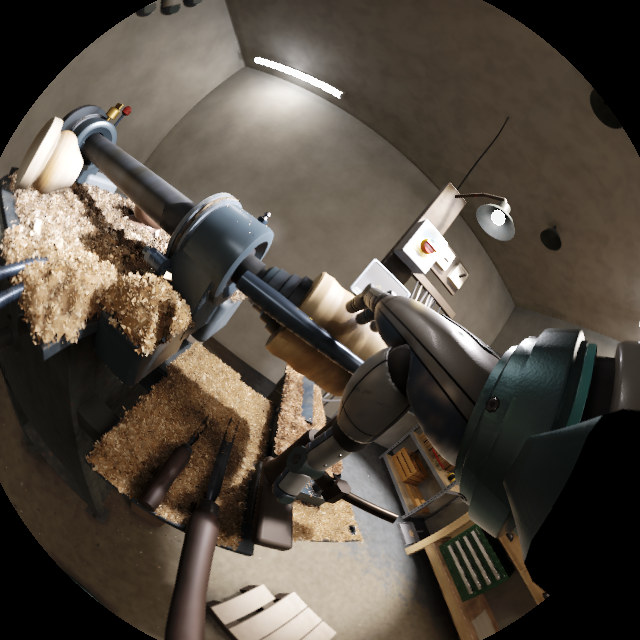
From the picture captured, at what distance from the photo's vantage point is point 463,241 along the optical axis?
191.9 centimetres

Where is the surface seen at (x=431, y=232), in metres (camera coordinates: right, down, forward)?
(0.311, -0.244, 0.514)

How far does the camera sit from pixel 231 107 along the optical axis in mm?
1384

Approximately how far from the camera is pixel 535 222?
39.78 inches

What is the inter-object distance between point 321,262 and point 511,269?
7.205ft

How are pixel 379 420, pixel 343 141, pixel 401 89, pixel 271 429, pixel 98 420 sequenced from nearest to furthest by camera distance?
pixel 379 420
pixel 98 420
pixel 271 429
pixel 401 89
pixel 343 141

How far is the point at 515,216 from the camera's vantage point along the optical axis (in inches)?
46.31

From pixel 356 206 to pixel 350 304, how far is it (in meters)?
1.917

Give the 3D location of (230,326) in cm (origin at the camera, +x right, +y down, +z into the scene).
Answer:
(-86.6, 6.3, 197.3)

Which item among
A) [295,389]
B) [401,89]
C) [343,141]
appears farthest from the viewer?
[343,141]

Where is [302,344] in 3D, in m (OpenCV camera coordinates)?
(-0.017, 0.024, 0.212)

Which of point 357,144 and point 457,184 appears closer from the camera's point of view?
point 457,184

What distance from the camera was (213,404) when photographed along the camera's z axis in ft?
0.976

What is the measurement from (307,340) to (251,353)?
2008 millimetres

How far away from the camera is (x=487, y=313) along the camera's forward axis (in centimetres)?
215.0

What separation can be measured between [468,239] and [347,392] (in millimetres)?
2636

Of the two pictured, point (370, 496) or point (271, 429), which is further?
point (370, 496)

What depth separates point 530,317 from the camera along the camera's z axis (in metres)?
1.843

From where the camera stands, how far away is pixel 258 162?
1611mm

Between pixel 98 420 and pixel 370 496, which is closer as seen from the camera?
pixel 98 420

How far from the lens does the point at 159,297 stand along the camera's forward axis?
0.141m

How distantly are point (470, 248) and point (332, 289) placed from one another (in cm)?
253.1

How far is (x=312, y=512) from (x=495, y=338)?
3135mm
